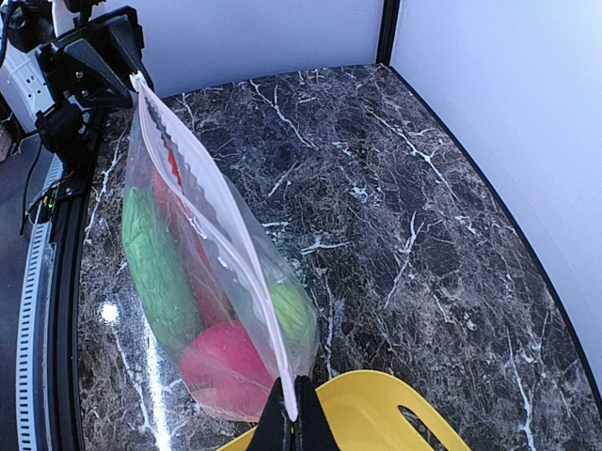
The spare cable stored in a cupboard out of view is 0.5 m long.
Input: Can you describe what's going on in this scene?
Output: A clear plastic bag holding colorful objects is held up by its opening, with a black robotic gripper at the upper left and dark gripper tips at the bottom edge. It sits over a dark marbled surface with white veins. A yellow container is partly visible at the bottom, and pale panels rise behind the surface.
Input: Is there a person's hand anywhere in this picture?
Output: No, none is visible.
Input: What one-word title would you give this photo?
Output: Robotics
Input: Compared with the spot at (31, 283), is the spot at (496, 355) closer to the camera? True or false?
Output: true
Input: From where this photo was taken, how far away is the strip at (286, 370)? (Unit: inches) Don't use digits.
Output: three inches
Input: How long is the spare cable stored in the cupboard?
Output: The spare cable is 0.5 m long.
